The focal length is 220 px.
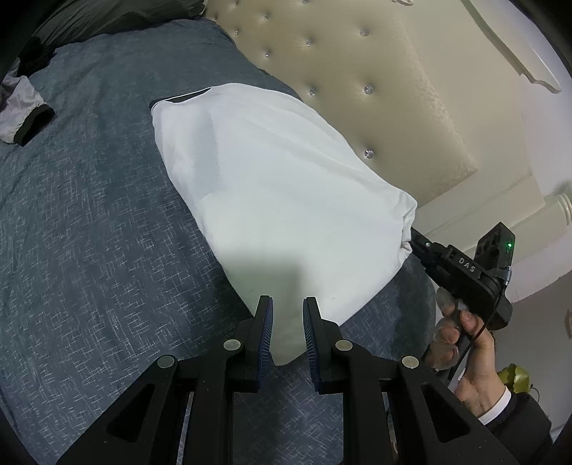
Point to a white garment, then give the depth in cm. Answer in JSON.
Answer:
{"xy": [286, 179], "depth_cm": 22.8}

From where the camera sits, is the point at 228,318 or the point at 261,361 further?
the point at 228,318

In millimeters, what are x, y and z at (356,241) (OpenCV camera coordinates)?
(71, -3, 216)

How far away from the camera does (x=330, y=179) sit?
9.66 inches

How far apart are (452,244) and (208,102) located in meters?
0.517

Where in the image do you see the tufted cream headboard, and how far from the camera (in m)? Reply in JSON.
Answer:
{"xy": [358, 72], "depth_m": 0.331}

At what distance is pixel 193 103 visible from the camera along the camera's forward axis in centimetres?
25.1

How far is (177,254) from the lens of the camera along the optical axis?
209mm

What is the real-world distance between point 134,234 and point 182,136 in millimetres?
126

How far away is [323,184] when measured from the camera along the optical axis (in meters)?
0.239

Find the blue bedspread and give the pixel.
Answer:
[89,233]

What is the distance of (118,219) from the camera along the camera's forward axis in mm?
191

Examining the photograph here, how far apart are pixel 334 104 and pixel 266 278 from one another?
42.1 centimetres

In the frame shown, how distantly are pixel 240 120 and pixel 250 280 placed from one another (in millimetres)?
206

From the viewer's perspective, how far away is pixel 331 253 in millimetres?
201

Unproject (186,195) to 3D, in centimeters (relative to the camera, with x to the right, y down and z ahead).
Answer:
(-9.8, -4.7, 19.4)

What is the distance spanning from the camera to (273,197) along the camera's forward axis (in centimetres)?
21.1

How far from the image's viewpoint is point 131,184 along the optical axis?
21.2 cm

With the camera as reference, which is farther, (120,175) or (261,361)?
(120,175)

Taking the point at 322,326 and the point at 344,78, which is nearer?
the point at 322,326
